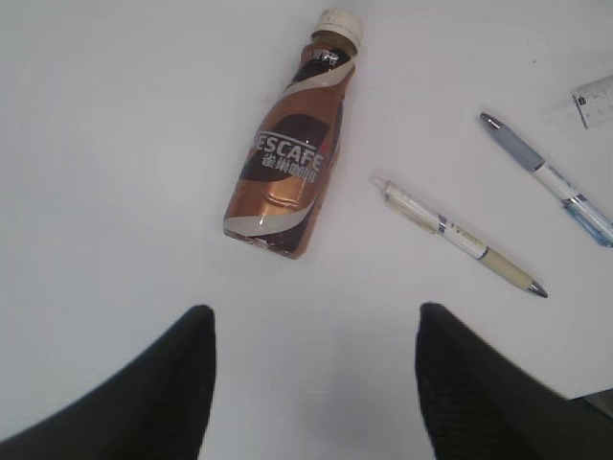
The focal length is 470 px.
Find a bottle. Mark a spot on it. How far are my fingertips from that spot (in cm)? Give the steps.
Where the fingertips would meet: at (316, 337), depth: about 12.0 cm
Bottle: at (275, 203), depth: about 28.7 cm
Forward = object depth - fingertip depth = 28.7 - 12.0 = 16.7 cm
Right of the fingertips: about -2.2 cm
Down from the fingertips: about -3.8 cm
Total distance = sqrt(forward^2 + right^2 + down^2) = sqrt(16.7^2 + (-2.2)^2 + (-3.8)^2) = 17.3 cm
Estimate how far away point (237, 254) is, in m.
0.346
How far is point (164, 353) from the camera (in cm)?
9.3
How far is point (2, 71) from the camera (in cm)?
34.9
